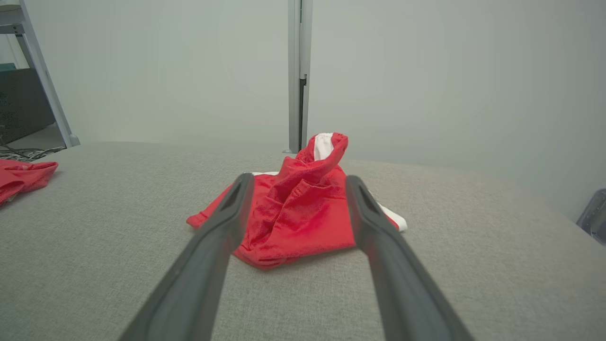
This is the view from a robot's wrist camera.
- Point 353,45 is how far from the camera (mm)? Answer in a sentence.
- It's roughly 662mm from the lens.
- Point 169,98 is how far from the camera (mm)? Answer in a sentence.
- It's roughly 827mm from the lens.
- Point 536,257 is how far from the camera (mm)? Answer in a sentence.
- It's roughly 258mm from the lens.
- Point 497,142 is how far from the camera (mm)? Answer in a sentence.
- It's roughly 705mm from the lens.
